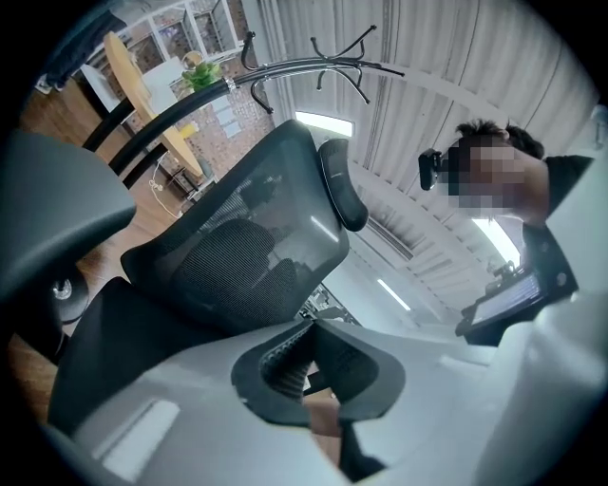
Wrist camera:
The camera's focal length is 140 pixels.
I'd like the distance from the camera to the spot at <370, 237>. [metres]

2.76

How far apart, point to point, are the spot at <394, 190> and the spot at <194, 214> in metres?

2.46

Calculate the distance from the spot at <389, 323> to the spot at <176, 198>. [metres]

5.26

